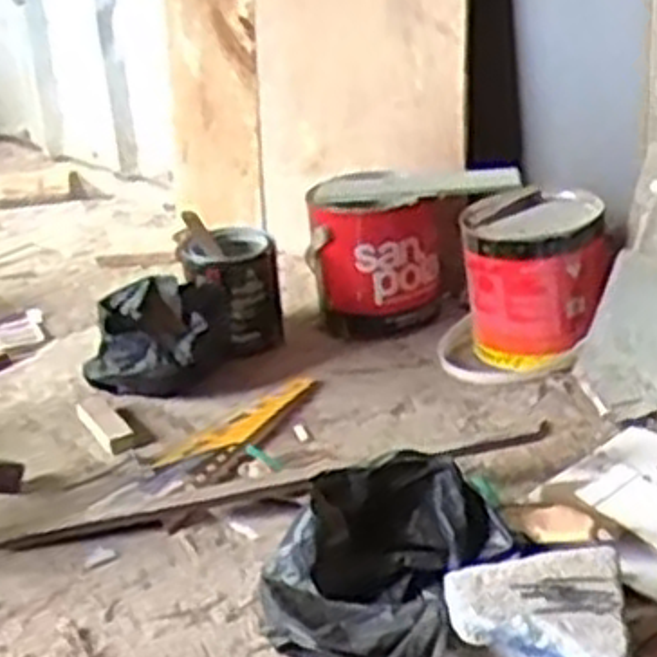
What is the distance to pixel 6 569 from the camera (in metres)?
1.004

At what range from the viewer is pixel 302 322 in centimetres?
144.4

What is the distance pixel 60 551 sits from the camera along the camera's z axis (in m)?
1.017

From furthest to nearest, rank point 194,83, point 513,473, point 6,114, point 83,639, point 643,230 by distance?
point 6,114, point 194,83, point 643,230, point 513,473, point 83,639

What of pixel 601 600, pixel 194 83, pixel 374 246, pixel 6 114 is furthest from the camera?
pixel 6 114

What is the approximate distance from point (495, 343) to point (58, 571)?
0.519 metres

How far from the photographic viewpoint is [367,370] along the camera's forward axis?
1332mm

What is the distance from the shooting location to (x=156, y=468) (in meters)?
1.136

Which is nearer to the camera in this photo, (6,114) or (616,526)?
(616,526)

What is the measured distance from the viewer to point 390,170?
1.430 metres

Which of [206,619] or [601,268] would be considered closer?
[206,619]

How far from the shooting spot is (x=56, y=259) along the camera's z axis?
184.7 cm

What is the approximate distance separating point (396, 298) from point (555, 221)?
0.222m

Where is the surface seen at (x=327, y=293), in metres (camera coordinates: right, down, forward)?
(-0.001, -0.040, 1.379)

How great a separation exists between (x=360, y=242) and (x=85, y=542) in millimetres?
511

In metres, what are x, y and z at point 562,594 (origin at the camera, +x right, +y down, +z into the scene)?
(0.160, 0.182, 0.802)

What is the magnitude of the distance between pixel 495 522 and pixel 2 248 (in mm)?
1210

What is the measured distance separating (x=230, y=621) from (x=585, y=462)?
0.356 meters

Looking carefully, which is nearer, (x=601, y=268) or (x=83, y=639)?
(x=83, y=639)

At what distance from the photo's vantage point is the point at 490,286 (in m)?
1.258

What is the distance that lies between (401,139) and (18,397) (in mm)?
554

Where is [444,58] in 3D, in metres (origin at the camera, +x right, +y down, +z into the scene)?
(0.141, -0.325, 1.440)

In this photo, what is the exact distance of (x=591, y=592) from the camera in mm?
802
